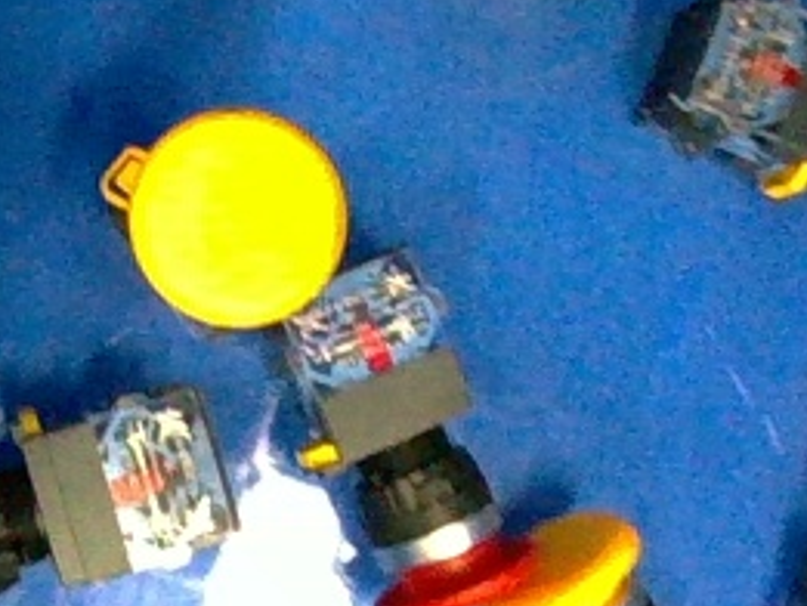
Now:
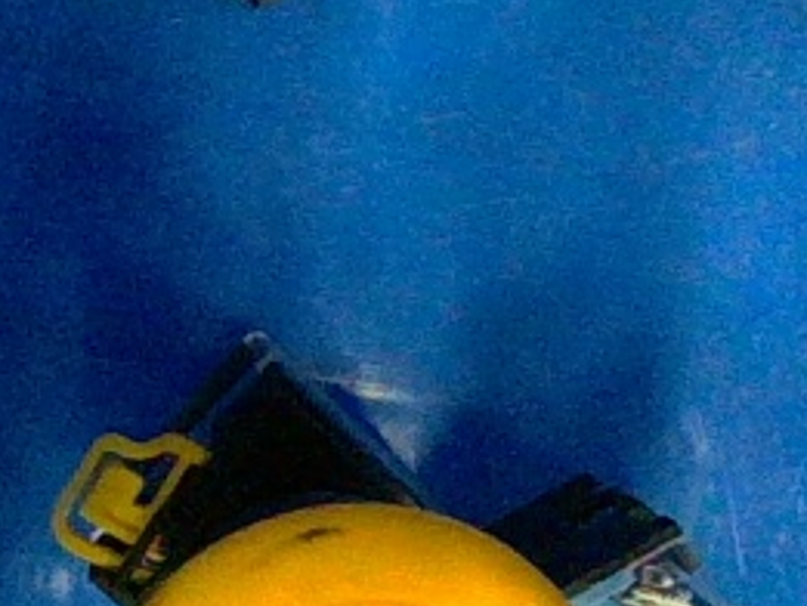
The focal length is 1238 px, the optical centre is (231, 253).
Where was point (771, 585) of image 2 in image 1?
[471, 328]
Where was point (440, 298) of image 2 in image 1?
hidden
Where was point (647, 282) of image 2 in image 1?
[414, 156]
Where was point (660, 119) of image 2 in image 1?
[426, 72]
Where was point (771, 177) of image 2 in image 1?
[484, 110]
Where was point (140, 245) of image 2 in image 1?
[147, 100]
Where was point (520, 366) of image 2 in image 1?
hidden
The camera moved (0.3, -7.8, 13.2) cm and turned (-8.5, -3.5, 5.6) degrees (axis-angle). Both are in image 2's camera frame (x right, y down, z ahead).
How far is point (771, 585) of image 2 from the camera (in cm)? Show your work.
Same point in image 1: (471, 328)
Lens distortion: small
Without the rotation = (471, 328) rotated by (8.5, 3.5, -5.6) degrees = (549, 116)
Parallax in y = 116 - 585 = -469 px
Pixels from centre = 116 - 253 = -137 px
Depth = (focal length × move down - pixels from centre × move ahead) / parallax = (1238 × (-7.8) - (-137) × 13.2) / (-469) = (-9656.4 - (-1808.4)) / (-469) = -7848 / (-469) = 16.7 cm
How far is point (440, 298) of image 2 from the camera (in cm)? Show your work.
Same point in image 1: hidden, so can't triangulate
Depth by eye ≈ 16.1 cm
